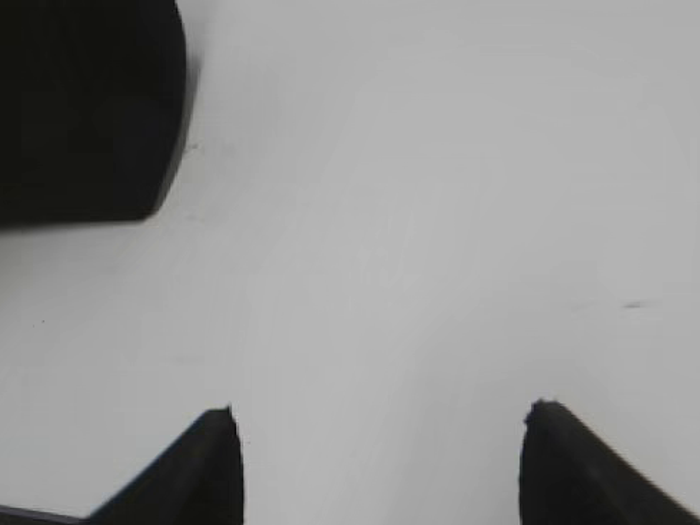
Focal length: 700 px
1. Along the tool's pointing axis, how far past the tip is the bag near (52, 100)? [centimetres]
28.1 cm
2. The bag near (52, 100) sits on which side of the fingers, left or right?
left
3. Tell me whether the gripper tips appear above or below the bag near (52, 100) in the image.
below
